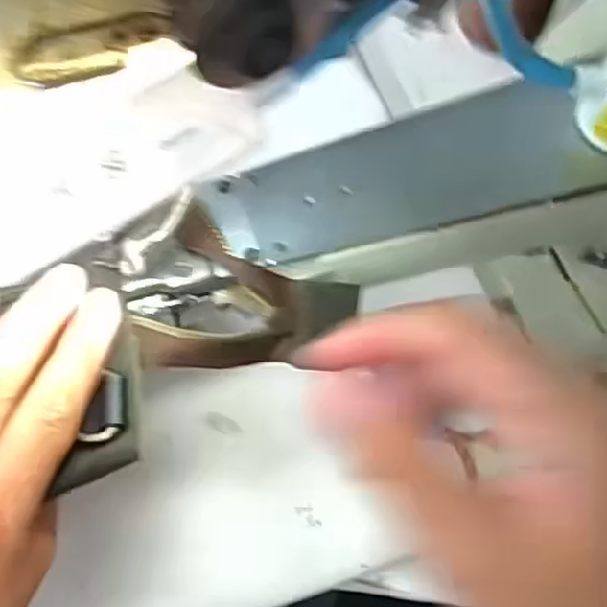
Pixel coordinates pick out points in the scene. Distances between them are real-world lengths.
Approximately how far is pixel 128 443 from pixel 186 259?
0.245 feet

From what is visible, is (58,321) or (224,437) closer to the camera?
(58,321)

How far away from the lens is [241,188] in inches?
11.46

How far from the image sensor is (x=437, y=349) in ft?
0.696

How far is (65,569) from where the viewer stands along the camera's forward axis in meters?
0.347

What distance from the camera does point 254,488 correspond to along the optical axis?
382 mm

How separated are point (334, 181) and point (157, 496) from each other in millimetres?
199

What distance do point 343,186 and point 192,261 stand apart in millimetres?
69

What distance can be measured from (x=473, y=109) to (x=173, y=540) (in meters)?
0.257

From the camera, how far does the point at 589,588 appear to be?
7.82 inches

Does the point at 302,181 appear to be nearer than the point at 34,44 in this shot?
No

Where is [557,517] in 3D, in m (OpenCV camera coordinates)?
(0.068, 0.058, 0.195)

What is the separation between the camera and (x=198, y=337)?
262 mm

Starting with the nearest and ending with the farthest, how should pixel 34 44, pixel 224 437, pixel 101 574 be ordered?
pixel 34 44 → pixel 101 574 → pixel 224 437

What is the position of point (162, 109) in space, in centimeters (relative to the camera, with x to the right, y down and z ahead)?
(-3.2, -4.2, 15.9)

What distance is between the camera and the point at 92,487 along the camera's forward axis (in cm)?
36.8

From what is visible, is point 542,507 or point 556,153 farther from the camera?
point 556,153

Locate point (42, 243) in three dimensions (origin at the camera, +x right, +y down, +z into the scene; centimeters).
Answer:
(-5.8, -1.4, 15.4)

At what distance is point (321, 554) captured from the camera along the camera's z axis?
364 millimetres

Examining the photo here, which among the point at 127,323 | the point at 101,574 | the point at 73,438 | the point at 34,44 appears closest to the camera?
the point at 34,44

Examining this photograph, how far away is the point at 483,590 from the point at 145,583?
224mm

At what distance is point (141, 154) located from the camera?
0.158m
